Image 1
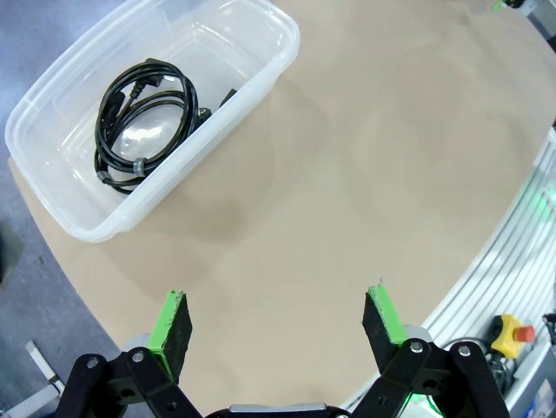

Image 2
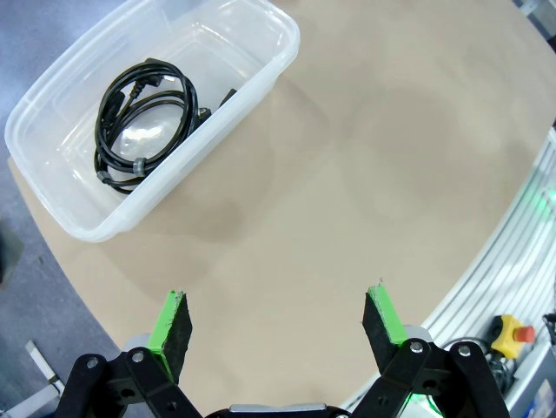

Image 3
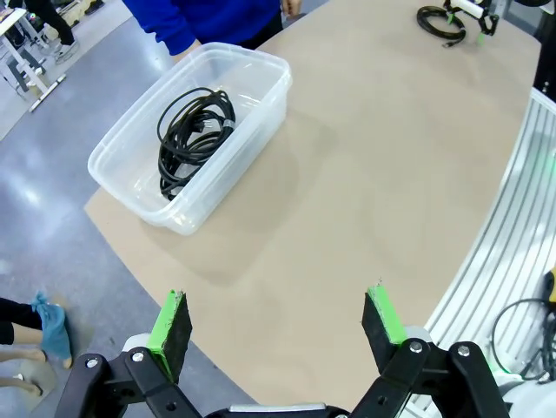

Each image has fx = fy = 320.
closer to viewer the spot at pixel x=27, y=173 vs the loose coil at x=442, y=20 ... the loose coil at x=442, y=20
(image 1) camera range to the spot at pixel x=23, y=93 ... 125.9 cm
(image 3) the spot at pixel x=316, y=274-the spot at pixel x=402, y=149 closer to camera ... the spot at pixel x=316, y=274
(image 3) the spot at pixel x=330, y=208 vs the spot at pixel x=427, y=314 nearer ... the spot at pixel x=427, y=314
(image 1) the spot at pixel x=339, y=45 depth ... 44.5 cm
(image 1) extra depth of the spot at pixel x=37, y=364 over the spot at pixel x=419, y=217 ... 62.7 cm
